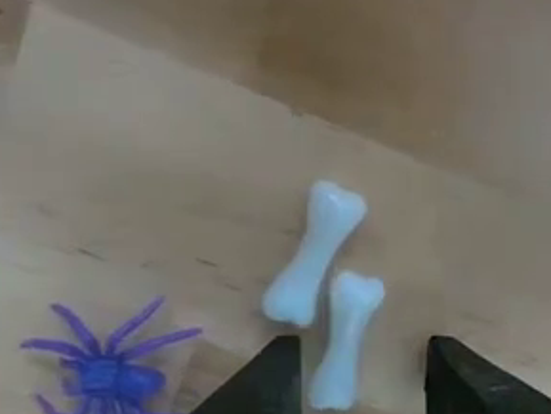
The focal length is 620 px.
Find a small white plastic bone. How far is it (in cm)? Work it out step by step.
Location: (336, 210)
Edges: (286, 320), (343, 189)
Span in pixels = sqrt((343 - 286)^2 + (320 - 189)^2) = 143 px
Physical span: about 2.5 cm
Distance = focal length * physical span / span in pixels = 620 * 2.5 / 143 = 10.8 cm
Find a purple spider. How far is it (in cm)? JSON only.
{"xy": [113, 384], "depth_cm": 11.5}
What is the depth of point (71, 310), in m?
0.112
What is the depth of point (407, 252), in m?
0.107
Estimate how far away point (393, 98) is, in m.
0.100
